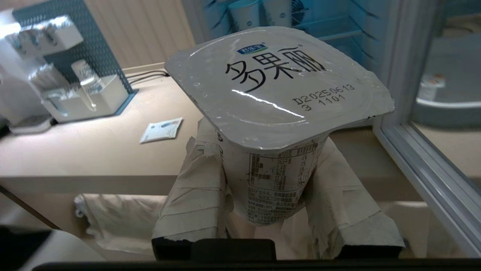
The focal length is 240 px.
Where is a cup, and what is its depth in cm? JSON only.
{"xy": [276, 12], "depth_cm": 57.5}
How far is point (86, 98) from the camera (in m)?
0.93
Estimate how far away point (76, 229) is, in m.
1.15
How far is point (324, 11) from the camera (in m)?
0.62
